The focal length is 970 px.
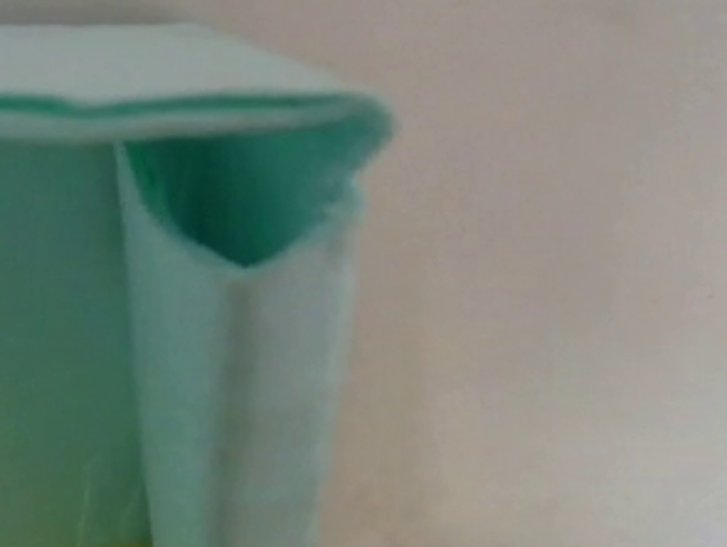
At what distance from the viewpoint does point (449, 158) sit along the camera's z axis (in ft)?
0.293

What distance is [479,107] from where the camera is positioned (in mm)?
89

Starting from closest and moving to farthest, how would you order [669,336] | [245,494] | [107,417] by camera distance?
1. [245,494]
2. [107,417]
3. [669,336]

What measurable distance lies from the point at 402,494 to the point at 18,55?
59 millimetres

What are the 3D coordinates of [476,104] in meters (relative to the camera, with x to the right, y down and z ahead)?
(0.010, -0.015, 0.088)

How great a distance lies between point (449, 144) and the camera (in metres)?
0.089

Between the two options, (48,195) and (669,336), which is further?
(669,336)

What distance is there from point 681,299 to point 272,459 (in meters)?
0.059

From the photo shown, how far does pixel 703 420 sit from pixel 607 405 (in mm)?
14

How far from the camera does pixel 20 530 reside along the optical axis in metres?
0.086

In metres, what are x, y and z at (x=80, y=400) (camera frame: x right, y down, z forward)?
(-0.025, 0.011, 0.083)

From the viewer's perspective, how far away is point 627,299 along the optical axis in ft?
0.341

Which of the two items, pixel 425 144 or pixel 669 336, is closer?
pixel 425 144

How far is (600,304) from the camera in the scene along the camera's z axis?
4.05 inches

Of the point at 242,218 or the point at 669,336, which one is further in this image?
the point at 669,336

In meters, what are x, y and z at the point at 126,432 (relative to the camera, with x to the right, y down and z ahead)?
(-0.021, 0.014, 0.086)

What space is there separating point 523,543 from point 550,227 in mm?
37

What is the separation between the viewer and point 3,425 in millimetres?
81

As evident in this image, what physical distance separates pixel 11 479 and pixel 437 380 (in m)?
0.042

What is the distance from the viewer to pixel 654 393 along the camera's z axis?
110 millimetres

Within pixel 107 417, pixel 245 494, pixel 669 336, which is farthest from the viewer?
pixel 669 336

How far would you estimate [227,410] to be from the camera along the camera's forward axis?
6.0cm

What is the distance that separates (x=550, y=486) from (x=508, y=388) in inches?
0.58
